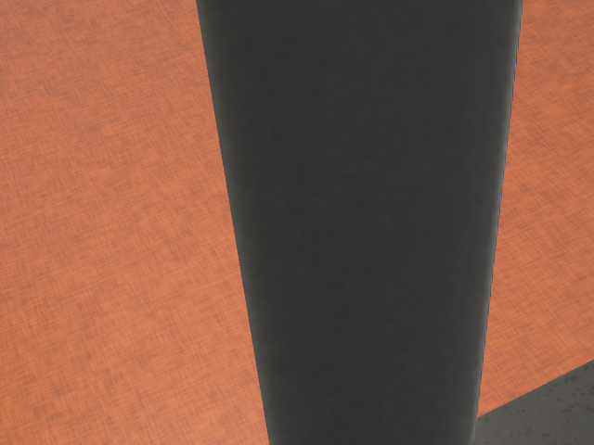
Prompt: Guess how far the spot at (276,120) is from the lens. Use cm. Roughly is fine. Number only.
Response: 21

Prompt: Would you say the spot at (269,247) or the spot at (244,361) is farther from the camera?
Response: spot at (244,361)

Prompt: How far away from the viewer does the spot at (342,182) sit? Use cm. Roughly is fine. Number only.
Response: 21

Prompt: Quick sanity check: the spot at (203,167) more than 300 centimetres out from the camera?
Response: no

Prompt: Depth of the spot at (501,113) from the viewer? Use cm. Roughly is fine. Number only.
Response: 22

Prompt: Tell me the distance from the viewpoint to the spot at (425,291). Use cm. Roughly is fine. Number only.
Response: 24

